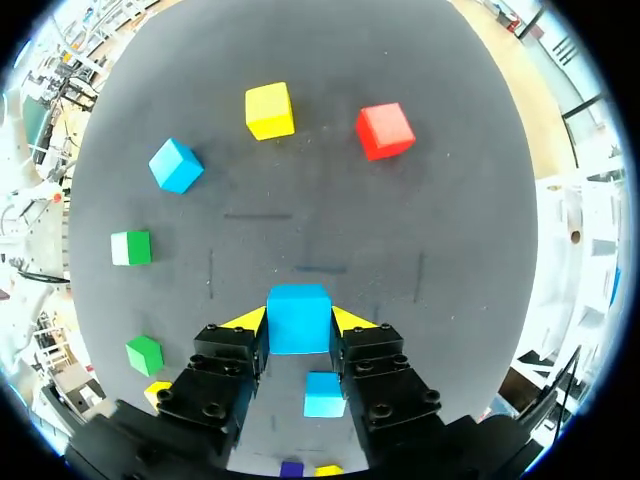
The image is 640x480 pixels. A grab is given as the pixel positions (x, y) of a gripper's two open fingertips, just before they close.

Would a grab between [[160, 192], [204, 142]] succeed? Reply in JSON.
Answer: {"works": true}

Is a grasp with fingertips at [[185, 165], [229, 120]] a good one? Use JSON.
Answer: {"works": false, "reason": "finger_hits_object"}

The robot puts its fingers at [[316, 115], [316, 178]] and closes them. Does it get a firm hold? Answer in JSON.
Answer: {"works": false, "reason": "misses"}

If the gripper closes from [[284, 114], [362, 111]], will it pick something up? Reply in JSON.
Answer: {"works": false, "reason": "finger_hits_object"}

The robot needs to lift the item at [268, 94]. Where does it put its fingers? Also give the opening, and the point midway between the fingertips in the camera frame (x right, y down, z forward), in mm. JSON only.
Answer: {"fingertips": [[241, 124], [306, 111]], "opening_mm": 52, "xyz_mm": [-25, -90, 145]}

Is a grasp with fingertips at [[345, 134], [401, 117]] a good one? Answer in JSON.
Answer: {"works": true}

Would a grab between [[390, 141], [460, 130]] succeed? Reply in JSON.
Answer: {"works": false, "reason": "finger_hits_object"}

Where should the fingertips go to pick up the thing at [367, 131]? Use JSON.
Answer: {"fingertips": [[359, 103], [394, 179]]}

